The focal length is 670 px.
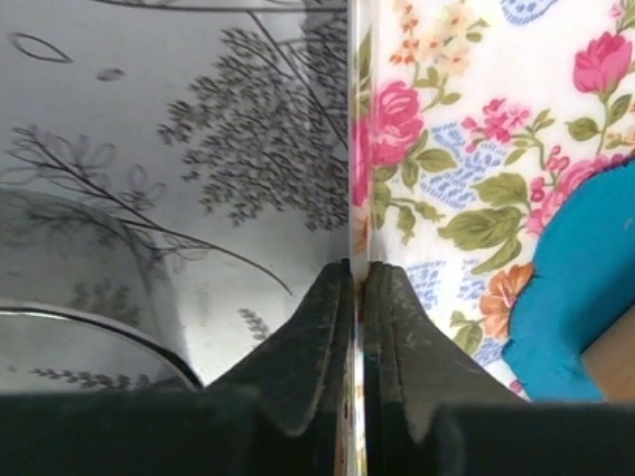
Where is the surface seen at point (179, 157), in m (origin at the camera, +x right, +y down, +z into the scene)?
(-0.026, -0.015, 0.128)

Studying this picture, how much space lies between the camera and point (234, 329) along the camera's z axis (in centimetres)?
15.5

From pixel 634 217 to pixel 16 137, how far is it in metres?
0.144

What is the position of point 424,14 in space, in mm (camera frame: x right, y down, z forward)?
(20, -43, 124)

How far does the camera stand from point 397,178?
0.468ft

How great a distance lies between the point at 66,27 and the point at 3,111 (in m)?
0.018

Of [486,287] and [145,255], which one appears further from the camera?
[486,287]

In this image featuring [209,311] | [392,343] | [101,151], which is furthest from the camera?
[209,311]

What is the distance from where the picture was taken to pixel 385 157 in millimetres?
139

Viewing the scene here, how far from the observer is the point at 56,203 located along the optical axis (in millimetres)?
126

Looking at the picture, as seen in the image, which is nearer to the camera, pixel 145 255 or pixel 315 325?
pixel 315 325

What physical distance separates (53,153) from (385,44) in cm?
6.3

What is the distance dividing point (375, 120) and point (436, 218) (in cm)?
3.1

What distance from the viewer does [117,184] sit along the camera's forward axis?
12.7 cm

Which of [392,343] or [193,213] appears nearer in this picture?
[392,343]

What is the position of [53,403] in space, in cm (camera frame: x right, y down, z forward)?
(-1.3, 0.8, 3.5)

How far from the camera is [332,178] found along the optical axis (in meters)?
0.141

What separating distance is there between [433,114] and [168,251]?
0.199ft

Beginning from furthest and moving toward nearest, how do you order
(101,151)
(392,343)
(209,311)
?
1. (209,311)
2. (101,151)
3. (392,343)

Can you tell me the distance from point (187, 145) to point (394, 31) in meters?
0.045

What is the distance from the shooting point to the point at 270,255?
14.7 centimetres

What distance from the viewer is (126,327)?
4.69 inches

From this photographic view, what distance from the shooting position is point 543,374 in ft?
0.627
